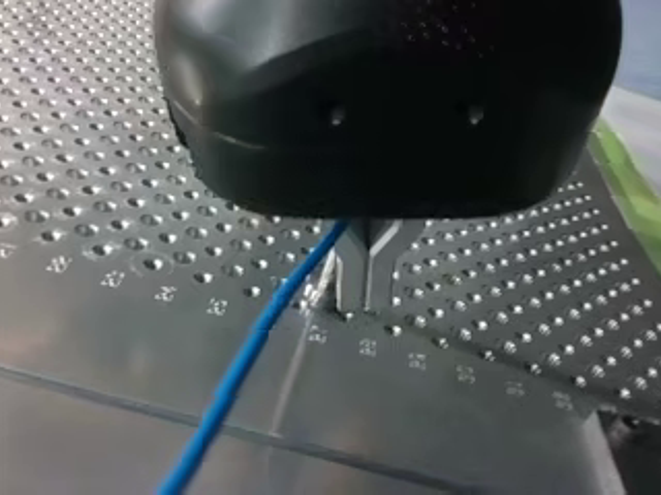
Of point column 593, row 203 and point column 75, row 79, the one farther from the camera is point column 593, row 203.
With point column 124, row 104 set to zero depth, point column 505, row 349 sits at -92 mm.
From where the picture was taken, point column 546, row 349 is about 274 mm away.
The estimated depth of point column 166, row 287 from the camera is 237 mm.
